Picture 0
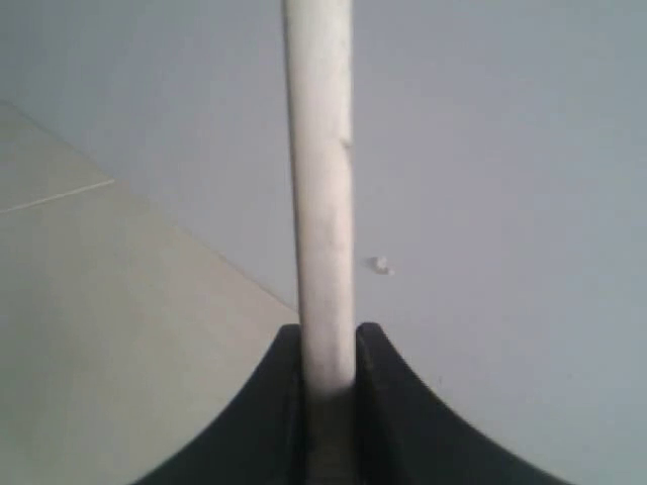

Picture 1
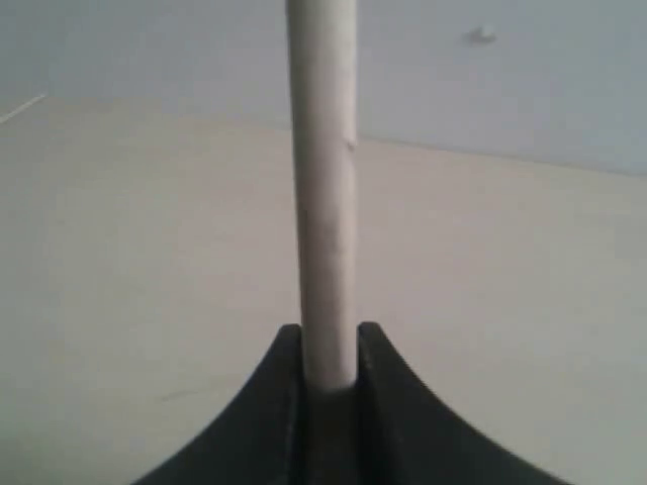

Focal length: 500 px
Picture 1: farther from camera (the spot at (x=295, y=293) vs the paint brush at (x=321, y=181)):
the spot at (x=295, y=293)
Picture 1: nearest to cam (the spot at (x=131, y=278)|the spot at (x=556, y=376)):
the spot at (x=556, y=376)
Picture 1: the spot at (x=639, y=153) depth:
0.493 m
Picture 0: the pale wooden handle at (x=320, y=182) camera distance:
0.081 m
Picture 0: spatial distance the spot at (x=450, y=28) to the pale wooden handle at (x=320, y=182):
0.313 m
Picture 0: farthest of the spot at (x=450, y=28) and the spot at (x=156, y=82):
the spot at (x=156, y=82)
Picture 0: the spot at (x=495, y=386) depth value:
0.419 m
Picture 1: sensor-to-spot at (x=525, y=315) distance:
0.354 m
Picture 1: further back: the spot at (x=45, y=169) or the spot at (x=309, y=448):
the spot at (x=45, y=169)
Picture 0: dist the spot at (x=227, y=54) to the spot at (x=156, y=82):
0.163 m
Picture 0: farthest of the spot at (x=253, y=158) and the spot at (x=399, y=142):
the spot at (x=253, y=158)
